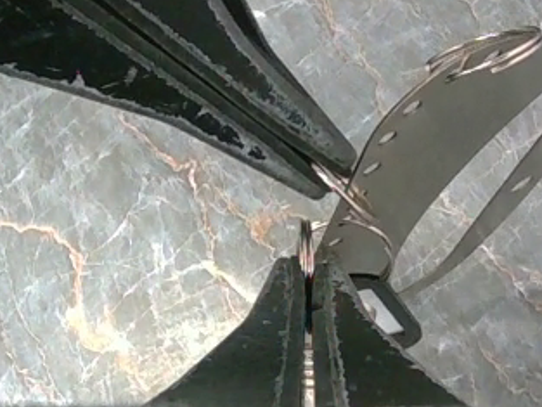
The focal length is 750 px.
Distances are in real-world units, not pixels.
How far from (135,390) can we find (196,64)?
22.4cm

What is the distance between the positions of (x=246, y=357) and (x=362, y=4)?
0.887ft

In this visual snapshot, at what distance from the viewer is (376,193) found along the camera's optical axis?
157 mm

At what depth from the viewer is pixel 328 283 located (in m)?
0.127

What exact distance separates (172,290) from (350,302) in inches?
8.42

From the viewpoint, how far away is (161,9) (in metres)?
0.108

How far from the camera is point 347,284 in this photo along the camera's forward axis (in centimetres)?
12.6

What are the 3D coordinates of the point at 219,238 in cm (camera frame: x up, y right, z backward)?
(-1.5, -2.2, -32.3)

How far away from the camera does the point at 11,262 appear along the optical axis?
0.354 meters

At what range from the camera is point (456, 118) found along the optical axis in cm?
15.0

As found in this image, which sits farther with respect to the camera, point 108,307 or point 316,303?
point 108,307

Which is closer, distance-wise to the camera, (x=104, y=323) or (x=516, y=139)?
(x=516, y=139)

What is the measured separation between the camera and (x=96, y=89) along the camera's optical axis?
0.365ft

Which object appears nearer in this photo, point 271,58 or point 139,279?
point 271,58

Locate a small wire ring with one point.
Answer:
(303, 232)

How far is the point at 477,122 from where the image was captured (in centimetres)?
15.3

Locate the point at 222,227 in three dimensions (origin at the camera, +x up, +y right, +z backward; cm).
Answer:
(-1.0, -2.0, -32.4)
